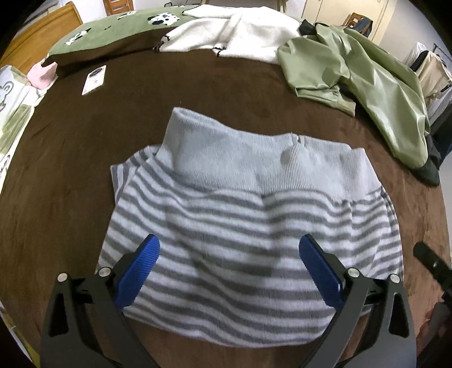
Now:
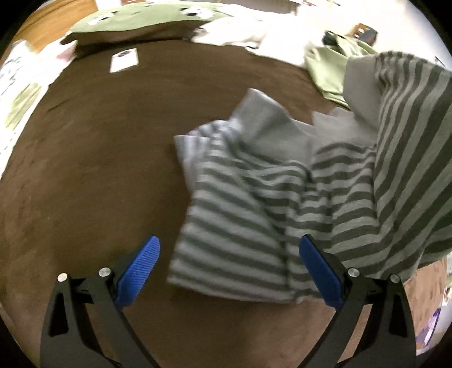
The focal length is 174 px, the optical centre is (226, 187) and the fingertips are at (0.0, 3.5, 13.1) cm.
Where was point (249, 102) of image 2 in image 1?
[172, 125]
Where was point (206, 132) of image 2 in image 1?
[138, 160]
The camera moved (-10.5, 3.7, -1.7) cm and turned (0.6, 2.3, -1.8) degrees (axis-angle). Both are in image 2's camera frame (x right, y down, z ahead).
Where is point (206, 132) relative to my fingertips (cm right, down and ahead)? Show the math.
Match in image 1: (138, 160)
Lens distortion: too large to triangulate
Depth by eye ~ 23.8 cm
Right of the camera ~ -2.9 cm
Down from the camera ~ -7.9 cm
Offset = (right, down, depth) - fingertips = (-2.9, -7.9, 23.8) - (0.0, 3.5, 13.1) = (-2.9, -11.4, 10.7) cm
Between the fingers? no
